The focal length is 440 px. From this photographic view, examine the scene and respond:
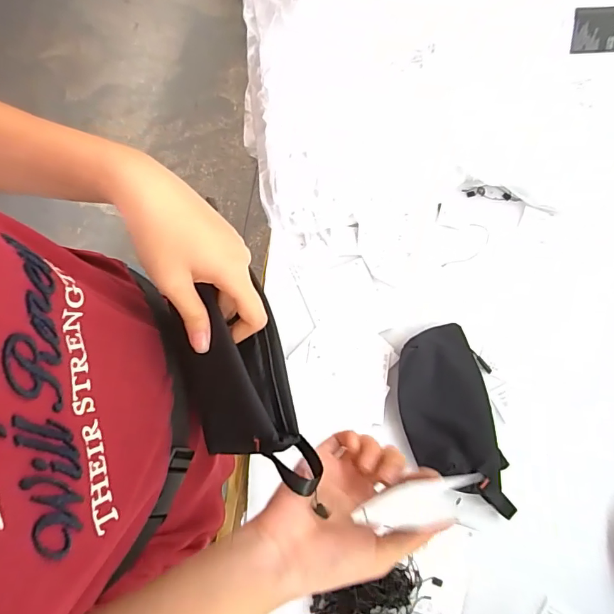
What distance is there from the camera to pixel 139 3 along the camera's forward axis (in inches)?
67.07

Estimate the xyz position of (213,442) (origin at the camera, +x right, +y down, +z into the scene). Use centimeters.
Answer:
(-7.1, 10.3, 33.3)

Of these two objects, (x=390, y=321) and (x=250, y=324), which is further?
(x=390, y=321)

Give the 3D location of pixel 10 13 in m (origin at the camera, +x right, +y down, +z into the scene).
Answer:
(-1.198, -1.185, 1.780)

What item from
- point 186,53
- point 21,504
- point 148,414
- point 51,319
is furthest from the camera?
point 186,53

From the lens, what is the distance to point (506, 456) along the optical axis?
519 mm

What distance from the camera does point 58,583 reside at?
0.192 meters

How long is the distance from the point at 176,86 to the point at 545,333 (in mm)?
1567

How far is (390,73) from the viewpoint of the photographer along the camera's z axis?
627 millimetres

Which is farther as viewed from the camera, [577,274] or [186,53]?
[186,53]

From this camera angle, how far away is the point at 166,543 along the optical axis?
1.138ft

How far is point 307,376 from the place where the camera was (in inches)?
21.28

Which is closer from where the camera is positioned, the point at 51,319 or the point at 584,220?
the point at 51,319

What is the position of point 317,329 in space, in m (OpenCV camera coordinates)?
(0.013, 0.029, 0.565)

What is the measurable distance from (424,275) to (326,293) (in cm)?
13.0

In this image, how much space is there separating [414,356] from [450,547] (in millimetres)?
216

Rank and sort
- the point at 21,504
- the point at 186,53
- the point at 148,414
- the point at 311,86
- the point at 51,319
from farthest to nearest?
1. the point at 186,53
2. the point at 311,86
3. the point at 148,414
4. the point at 51,319
5. the point at 21,504

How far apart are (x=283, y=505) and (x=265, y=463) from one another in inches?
9.19

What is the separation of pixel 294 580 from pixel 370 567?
4.8cm

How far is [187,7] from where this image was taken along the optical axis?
1.669 metres

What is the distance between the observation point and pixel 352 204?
0.579 metres

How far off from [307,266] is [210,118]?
1.187 meters

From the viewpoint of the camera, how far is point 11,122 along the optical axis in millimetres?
286
